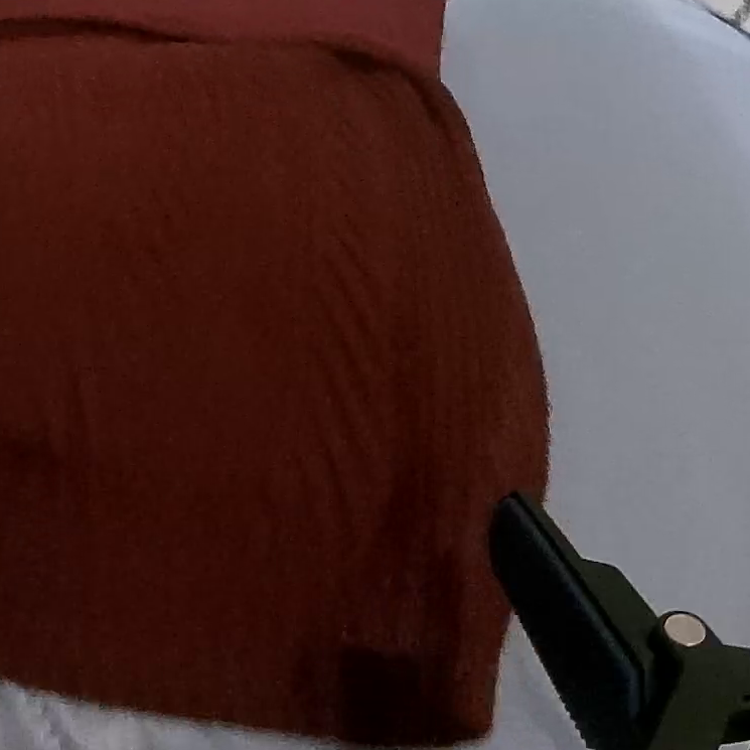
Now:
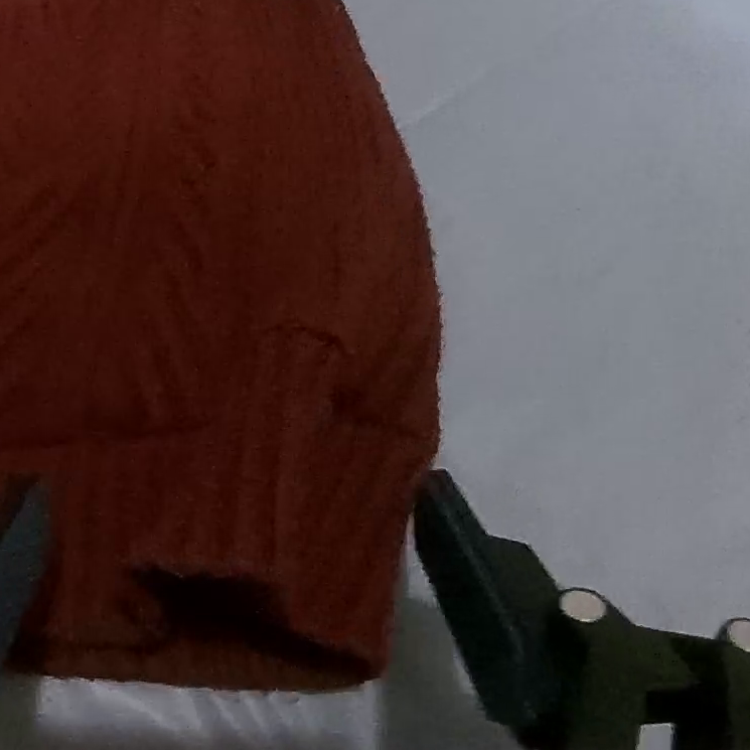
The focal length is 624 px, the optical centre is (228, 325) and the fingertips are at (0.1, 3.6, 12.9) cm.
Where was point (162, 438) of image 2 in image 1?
[324, 525]
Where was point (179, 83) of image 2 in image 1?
[332, 185]
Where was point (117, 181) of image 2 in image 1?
[274, 269]
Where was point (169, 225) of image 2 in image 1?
[327, 324]
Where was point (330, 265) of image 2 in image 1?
[468, 396]
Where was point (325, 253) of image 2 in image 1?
[464, 383]
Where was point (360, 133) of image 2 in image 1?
[491, 272]
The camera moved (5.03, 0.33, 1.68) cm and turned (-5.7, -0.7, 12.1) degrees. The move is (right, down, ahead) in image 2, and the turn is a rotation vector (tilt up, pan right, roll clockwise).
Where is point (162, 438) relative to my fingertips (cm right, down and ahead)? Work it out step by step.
Match in image 1: (324, 525)
Lens distortion: small
Corrected for the turn = (324, 525) rotated by (5.7, 0.7, -12.1) degrees = (362, 435)
Parallax in x = 362 - 162 = 200 px
Pixels from centre = 362 - 228 = 134 px
Depth = (focal length * move right - pixels from centre * move ahead) / parallax = (624 * 5.03 - 134 * 1.68) / 200 = (3138.72 - 225.12) / 200 = 2913.6 / 200 = 14.6 cm
Right of the camera = (x - centre x) * depth / focal length = (162 - 228) * 14.6 / 624 = -1.5 cm
Down from the camera = (y - centre y) * depth / focal length = (438 - 325) * 14.6 / 624 = 2.6 cm
From the fingertips = (right, down, depth) - fingertips = (-1.5, 2.6, 14.6) - (0.1, 3.6, 12.9) = (-1.6, -1.0, 1.7) cm
Between the fingers? no
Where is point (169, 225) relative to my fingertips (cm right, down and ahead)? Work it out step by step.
Match in image 1: (327, 324)
Lens distortion: small
Corrected for the turn = (327, 324) rotated by (5.7, 0.7, -12.1) degrees = (326, 240)
Parallax in x = 326 - 169 = 157 px
Pixels from centre = 326 - 228 = 98 px
Depth = (focal length * move right - pixels from centre * move ahead) / parallax = (624 * 5.03 - 98 * 1.68) / 157 = (3138.72 - 164.64) / 157 = 2974.08 / 157 = 18.9 cm
Right of the camera = (x - centre x) * depth / focal length = (169 - 228) * 18.9 / 624 = -1.8 cm
Down from the camera = (y - centre y) * depth / focal length = (225 - 325) * 18.9 / 624 = -3.0 cm
From the fingertips = (right, down, depth) - fingertips = (-1.8, -3.0, 18.9) - (0.1, 3.6, 12.9) = (-1.9, -6.6, 6.0) cm
Between the fingers? no
